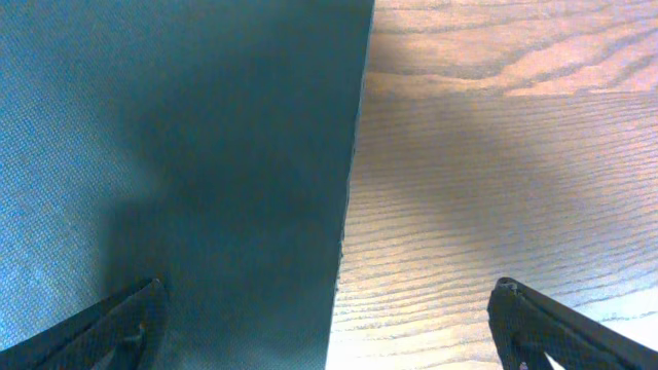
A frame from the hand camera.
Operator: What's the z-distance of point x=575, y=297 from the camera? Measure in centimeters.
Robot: 22.5 cm
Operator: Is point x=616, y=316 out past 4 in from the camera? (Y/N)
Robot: Y
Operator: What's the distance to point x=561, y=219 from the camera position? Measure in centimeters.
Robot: 23.2 cm
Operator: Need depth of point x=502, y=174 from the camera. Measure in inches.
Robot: 9.0 in
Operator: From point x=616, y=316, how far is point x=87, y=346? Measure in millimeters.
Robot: 303 mm
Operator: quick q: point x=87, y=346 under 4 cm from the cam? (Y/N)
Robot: N
